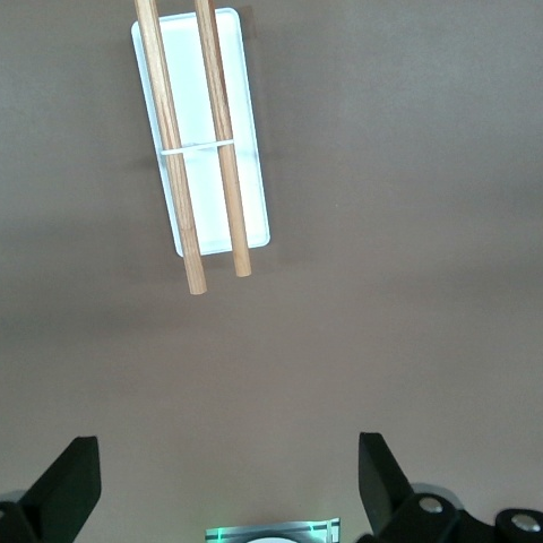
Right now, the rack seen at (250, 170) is 35 cm from the gripper tips.
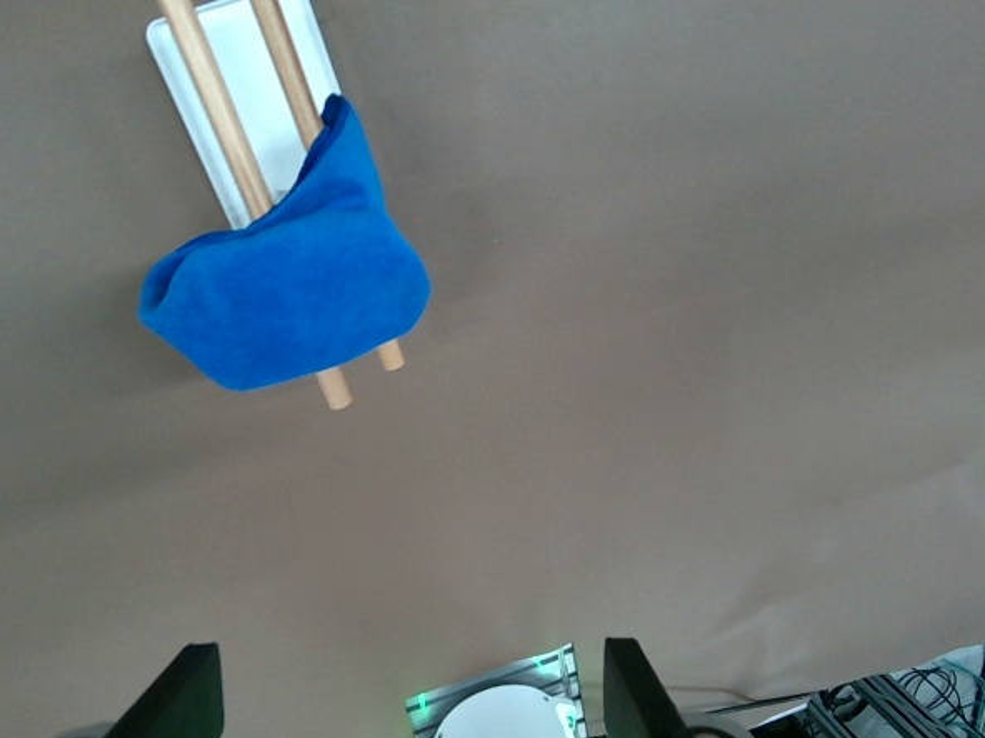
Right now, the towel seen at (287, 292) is 22 cm from the gripper tips.
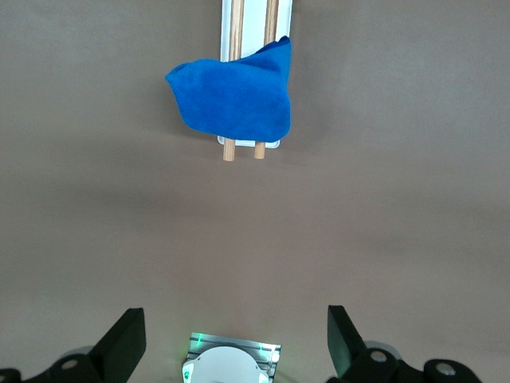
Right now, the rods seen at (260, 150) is 30 cm from the gripper tips.
